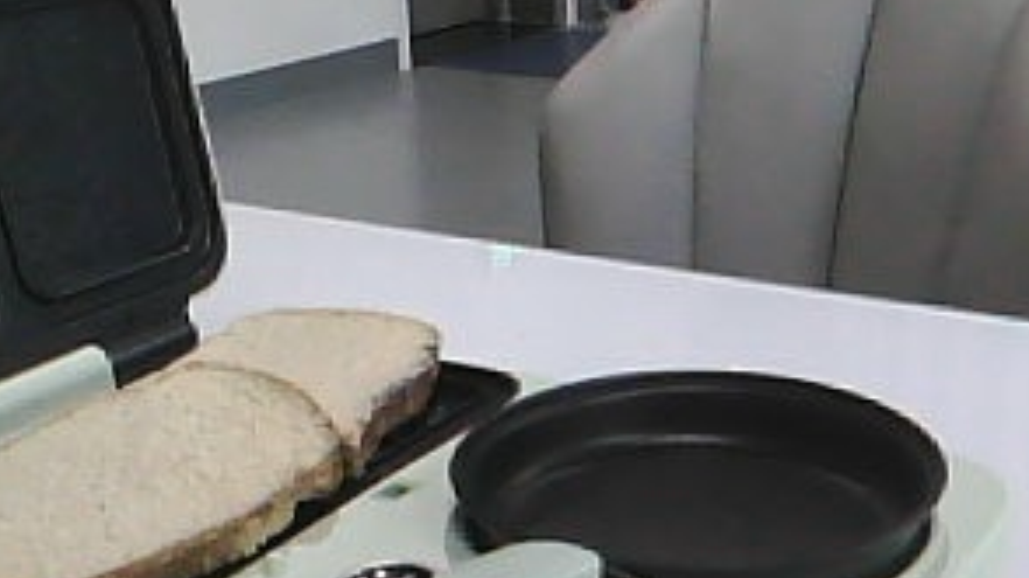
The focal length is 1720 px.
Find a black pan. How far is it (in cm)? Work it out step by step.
Location: (726, 492)
Edge pixels: (456, 495), (936, 495)
Size in pixels = 936 - 456 = 480 px
True size ≈ 15.5 cm
Distance from the camera = focal length · true size / size in pixels = 1720 · 15.5 / 480 = 55.5 cm
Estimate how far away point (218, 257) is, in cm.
75.7
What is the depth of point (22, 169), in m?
0.659
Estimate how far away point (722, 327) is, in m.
0.935
